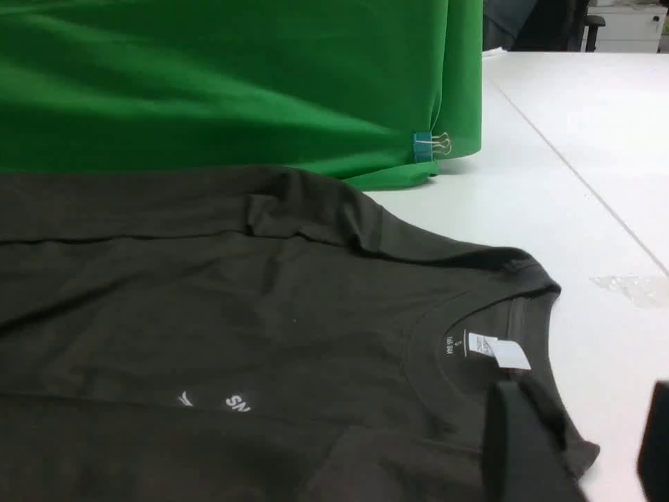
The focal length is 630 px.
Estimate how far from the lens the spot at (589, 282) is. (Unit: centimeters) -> 50.5 centimeters.
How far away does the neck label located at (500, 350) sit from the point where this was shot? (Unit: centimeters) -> It's 41.9 centimeters away.
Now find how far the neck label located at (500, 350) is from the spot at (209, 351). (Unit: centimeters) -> It's about 19.5 centimeters.
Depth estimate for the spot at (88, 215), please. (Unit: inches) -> It's 23.7 inches away.
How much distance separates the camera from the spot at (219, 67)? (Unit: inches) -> About 25.1 inches.
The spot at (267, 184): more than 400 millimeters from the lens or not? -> yes
